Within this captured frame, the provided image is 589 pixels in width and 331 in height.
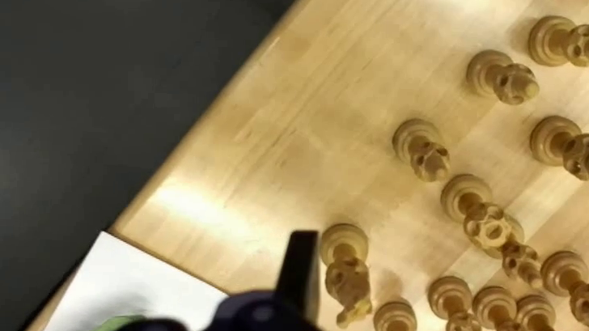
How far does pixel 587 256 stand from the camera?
0.362m

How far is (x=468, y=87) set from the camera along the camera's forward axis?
1.105 feet

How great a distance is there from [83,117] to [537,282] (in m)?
1.270

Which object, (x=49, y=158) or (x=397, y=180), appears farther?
(x=49, y=158)

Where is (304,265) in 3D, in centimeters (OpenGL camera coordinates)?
(0.2, -2.2, -13.3)

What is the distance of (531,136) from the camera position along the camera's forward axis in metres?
0.342

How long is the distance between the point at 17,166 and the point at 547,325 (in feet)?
4.389

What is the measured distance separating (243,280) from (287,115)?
0.109m

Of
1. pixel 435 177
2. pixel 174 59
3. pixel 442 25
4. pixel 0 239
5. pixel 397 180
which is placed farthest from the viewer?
pixel 0 239

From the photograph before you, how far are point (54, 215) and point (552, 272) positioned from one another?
4.341 feet

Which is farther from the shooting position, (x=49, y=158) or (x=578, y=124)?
(x=49, y=158)

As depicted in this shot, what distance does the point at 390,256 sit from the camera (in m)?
0.368

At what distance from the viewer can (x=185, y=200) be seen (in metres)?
0.364

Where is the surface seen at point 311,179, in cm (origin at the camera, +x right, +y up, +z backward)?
(1.1, -0.8, -35.7)

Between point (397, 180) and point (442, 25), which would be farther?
point (397, 180)

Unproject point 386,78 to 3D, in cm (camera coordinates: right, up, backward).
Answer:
(5.3, 5.0, -33.9)

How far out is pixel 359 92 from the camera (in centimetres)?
34.1

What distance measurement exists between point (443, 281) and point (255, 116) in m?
0.155

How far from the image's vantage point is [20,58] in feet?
4.498

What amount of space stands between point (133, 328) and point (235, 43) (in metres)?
1.288

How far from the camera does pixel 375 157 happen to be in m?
0.351

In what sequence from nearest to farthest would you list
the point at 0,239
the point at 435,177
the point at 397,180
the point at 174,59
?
the point at 435,177, the point at 397,180, the point at 174,59, the point at 0,239

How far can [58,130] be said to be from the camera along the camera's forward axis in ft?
4.641
